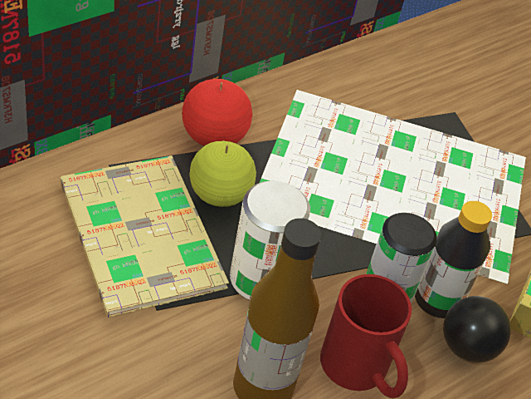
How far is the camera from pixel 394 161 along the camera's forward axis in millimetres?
1190

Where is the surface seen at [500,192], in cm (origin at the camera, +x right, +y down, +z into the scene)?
(28.1, -0.8, 118.0)

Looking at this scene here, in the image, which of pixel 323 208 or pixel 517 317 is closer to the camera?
pixel 517 317

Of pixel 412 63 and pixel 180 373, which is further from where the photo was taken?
pixel 412 63

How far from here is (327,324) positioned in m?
1.019

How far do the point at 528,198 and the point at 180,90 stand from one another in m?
0.655

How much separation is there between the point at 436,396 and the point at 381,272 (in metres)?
0.138

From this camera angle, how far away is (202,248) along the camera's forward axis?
3.436 feet

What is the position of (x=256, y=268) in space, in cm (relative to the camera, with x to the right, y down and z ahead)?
(-0.9, 6.8, 97.9)

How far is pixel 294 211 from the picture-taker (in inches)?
37.40

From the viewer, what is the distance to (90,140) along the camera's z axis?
1147 millimetres

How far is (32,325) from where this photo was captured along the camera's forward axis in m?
0.970

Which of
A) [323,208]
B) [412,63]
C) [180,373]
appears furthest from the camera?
[412,63]

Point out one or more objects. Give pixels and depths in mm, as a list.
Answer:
- bottle (280,318): 835 mm

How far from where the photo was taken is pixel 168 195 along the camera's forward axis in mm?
1091

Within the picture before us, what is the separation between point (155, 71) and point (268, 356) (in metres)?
0.780

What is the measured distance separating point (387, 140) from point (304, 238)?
454 mm

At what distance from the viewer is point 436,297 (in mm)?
1023
